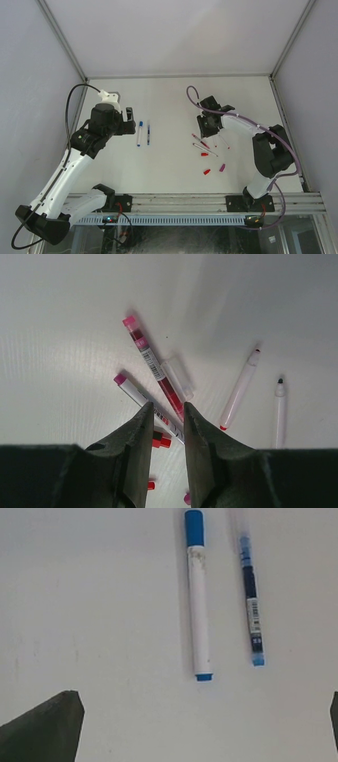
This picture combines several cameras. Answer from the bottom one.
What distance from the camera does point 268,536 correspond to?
0.385 m

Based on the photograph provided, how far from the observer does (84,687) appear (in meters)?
0.371

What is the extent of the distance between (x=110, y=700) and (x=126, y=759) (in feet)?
0.165

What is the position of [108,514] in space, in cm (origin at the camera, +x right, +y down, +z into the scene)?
(-5.1, -10.3, 38.6)

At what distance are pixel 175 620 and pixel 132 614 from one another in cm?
3.7

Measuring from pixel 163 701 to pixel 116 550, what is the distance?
13.4 centimetres

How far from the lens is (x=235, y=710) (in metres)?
0.369

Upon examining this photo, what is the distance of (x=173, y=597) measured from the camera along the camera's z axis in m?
0.379

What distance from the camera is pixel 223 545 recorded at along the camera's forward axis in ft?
1.260

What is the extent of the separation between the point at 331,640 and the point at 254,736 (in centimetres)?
10.8

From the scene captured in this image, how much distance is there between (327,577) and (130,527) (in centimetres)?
17.7

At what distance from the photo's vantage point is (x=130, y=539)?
1.260 feet

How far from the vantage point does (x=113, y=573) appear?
38.1cm

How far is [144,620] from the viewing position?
0.377 meters

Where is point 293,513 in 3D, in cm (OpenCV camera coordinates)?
(11.1, -10.9, 38.8)

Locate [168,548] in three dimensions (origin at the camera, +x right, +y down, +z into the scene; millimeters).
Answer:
(0, -74, 383)

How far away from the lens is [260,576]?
0.382 meters

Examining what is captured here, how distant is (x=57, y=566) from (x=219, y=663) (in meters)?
0.159
